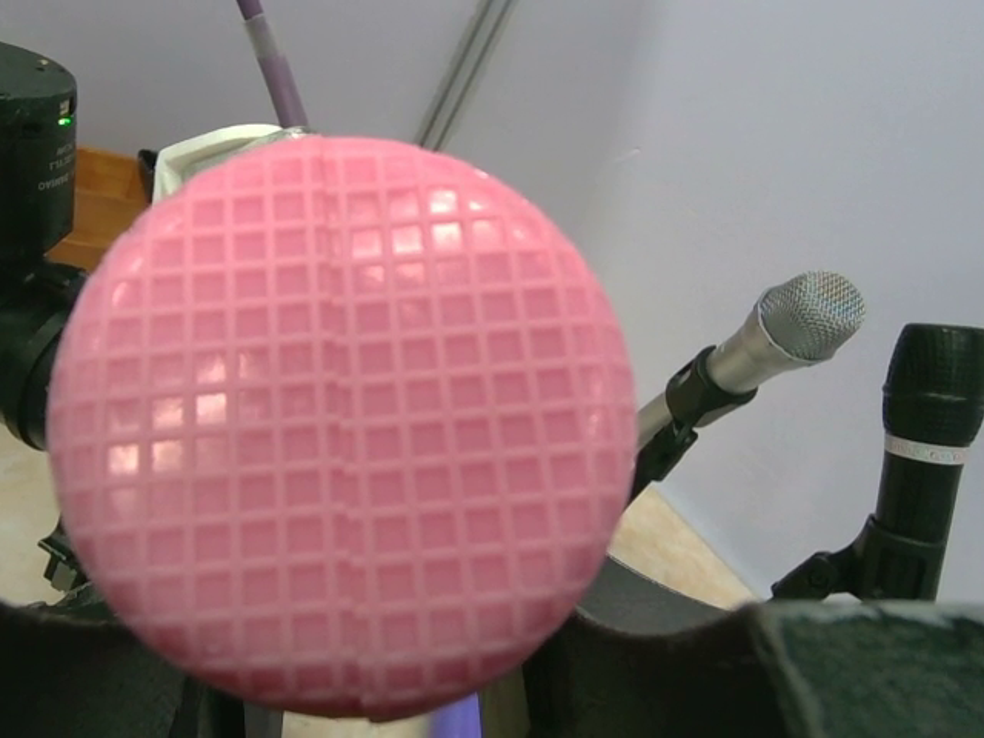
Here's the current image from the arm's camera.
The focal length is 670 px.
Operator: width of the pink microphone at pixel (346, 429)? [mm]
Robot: About 50 mm, judging by the image.
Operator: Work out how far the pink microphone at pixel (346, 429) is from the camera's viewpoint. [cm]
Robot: The depth is 5.3 cm.
